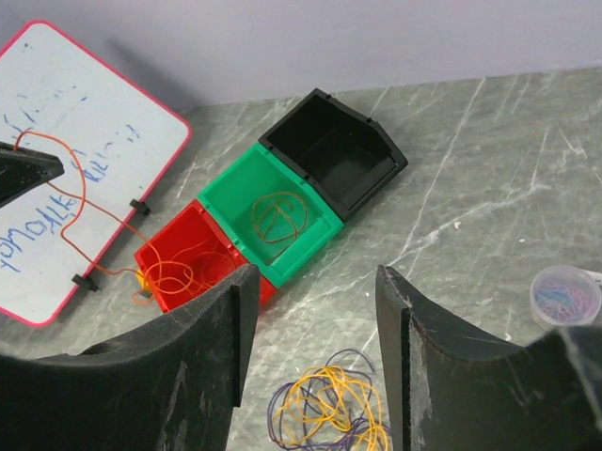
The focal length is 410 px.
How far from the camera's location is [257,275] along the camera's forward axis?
0.499 ft

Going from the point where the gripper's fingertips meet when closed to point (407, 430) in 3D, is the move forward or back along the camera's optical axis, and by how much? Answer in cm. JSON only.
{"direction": "back", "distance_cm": 6.3}

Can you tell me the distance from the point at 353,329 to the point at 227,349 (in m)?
0.40

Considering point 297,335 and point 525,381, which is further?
point 297,335

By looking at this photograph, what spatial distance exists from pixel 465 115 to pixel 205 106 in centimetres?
52.7

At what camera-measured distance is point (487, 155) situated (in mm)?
523

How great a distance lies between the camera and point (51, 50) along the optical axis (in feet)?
2.26

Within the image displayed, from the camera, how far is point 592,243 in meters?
0.42

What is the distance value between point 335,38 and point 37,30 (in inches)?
18.95

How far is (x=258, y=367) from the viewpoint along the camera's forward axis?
1.694 ft

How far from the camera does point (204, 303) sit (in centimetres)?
10.6

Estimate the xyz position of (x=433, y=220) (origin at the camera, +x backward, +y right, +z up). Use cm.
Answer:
(-51.2, 17.0, 0.7)

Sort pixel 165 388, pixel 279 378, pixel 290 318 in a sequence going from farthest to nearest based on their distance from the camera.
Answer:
pixel 290 318, pixel 279 378, pixel 165 388

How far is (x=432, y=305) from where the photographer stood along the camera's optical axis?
3.89 inches

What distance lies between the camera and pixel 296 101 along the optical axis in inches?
29.24

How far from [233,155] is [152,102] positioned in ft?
0.55

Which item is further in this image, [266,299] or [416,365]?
[266,299]

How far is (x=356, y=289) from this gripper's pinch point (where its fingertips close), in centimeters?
37.2

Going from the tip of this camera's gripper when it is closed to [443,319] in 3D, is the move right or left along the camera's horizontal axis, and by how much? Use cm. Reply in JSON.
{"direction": "right", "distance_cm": 2.6}

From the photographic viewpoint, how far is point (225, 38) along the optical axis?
0.69m

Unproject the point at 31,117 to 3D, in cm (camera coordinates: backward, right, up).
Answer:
(-68.1, -43.0, 17.2)

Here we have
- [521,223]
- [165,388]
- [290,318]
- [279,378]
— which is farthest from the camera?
[290,318]

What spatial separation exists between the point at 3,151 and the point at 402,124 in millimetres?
485

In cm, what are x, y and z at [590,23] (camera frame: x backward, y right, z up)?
(-47.7, 36.1, 25.2)

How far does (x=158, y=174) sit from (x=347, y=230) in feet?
1.23

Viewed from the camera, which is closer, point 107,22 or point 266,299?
point 266,299

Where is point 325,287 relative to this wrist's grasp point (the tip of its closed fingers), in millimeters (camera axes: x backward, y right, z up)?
(-381, 27, -62)
